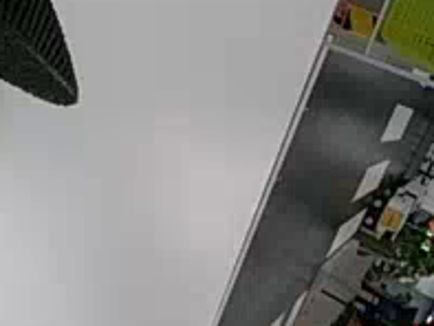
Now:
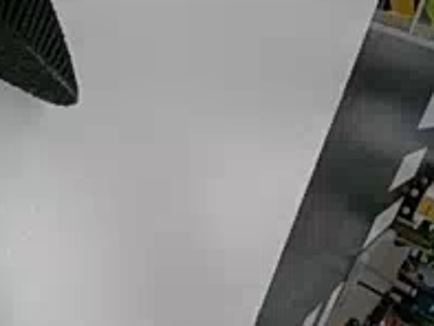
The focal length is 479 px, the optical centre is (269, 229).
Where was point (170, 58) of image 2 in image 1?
[133, 91]
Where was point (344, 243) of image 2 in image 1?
[308, 252]
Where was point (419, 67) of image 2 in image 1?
[382, 81]
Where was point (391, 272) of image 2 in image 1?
[354, 281]
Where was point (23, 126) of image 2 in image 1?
[8, 149]
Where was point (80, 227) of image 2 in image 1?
[52, 233]
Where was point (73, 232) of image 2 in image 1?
[46, 236]
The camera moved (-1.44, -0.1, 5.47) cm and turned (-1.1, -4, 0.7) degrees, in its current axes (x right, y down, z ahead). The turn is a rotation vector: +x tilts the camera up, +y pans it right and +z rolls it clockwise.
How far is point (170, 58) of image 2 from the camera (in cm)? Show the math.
Same point in image 1: (133, 91)
Lens distortion: small
With the camera's turn undone = (133, 91) rotated by (1.1, 4, -0.7) degrees = (166, 85)
Parallax in y = 85 - 58 = 27 px
Pixels from centre = 85 - 229 = -144 px
Depth = (focal length × move down - pixels from centre × move ahead) / parallax = (479 × (-0.1) - (-144) × 5.47) / 27 = (-47.9 - (-787.68)) / 27 = 739.78 / 27 = 27.4 cm
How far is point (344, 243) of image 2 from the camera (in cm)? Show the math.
Same point in image 1: (308, 252)
Lens distortion: small
With the camera's turn undone = (308, 252) rotated by (1.1, 4, -0.7) degrees = (342, 242)
Parallax in x = 342 - 344 = -2 px, too small to triangulate
Depth ≈ 528.1 cm
